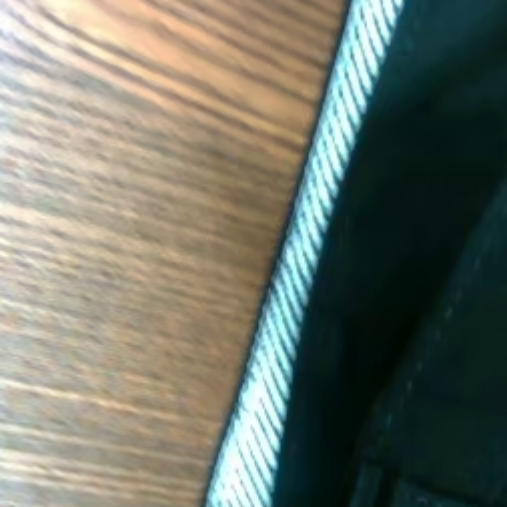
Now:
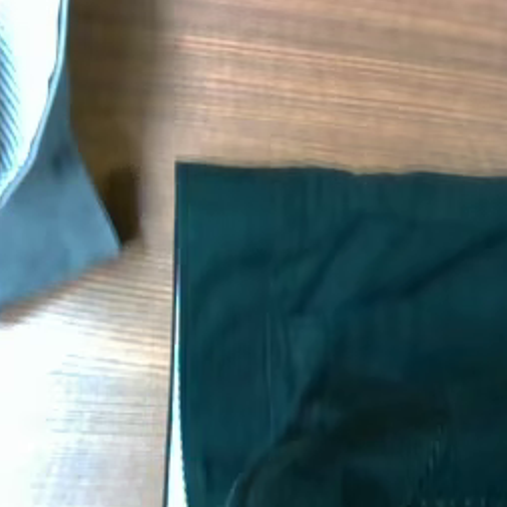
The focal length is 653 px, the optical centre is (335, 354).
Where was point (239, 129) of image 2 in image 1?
out of view
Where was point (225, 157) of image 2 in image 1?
out of view
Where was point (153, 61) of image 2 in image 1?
out of view
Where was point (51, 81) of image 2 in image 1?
out of view
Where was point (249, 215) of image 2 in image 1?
out of view
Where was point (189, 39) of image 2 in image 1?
out of view
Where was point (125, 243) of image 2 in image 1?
out of view
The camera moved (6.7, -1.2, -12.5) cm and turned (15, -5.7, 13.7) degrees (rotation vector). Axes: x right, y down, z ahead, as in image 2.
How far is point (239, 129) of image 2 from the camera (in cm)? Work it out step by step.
In image 1: out of view, so can't triangulate
Depth by eye ≈ 25.7 cm
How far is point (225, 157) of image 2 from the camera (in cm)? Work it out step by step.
In image 1: out of view, so can't triangulate
Depth by eye ≈ 25.6 cm
